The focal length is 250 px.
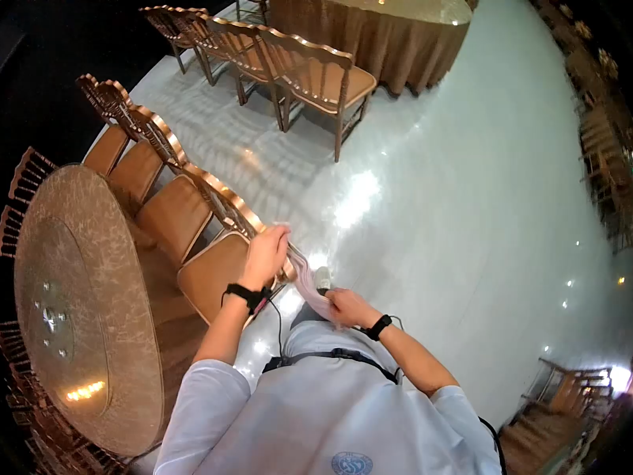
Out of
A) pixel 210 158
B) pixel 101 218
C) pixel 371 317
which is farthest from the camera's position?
pixel 210 158

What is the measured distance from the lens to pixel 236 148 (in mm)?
1472

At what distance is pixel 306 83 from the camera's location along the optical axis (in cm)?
96.0

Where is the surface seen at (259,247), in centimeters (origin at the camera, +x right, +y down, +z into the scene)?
(-10.8, 1.9, 45.6)

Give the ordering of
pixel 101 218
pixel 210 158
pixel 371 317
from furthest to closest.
1. pixel 210 158
2. pixel 101 218
3. pixel 371 317

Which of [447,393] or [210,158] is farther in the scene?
[210,158]

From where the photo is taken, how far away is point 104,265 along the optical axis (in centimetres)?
64.7

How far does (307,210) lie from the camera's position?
148.0 centimetres

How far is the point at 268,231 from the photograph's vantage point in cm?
47.6

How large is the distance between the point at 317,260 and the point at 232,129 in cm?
104.8

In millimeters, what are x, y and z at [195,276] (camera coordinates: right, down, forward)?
(-520, 174, 951)

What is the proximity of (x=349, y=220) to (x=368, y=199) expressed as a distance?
18.5 centimetres

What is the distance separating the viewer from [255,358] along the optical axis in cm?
130.9

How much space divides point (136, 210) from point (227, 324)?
3.508 feet

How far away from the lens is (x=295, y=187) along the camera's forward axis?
58.72 inches

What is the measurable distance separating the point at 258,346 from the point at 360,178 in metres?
1.24

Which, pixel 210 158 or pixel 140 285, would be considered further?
pixel 210 158

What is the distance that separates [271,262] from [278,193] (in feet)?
3.64

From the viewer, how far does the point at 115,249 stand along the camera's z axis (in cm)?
65.7

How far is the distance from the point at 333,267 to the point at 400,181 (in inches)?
27.78

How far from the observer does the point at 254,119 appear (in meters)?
1.52

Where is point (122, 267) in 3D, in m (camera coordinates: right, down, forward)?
(-0.671, 0.114, 0.644)

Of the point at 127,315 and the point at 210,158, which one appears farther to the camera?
the point at 210,158
